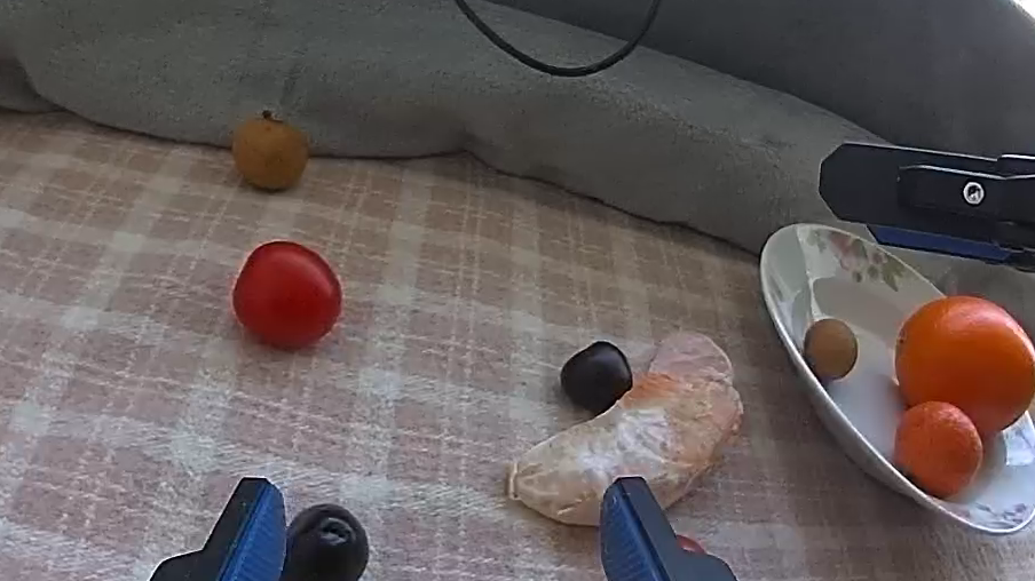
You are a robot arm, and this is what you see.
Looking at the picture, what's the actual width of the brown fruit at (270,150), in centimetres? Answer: Best guess: 3.2cm.
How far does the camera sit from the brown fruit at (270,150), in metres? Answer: Maybe 0.256m.
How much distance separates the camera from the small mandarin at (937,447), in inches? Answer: The depth is 8.8in.
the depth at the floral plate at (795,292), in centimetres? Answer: It's about 28.9cm away.
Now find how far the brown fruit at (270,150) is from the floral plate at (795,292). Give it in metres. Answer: I'd say 0.232m.
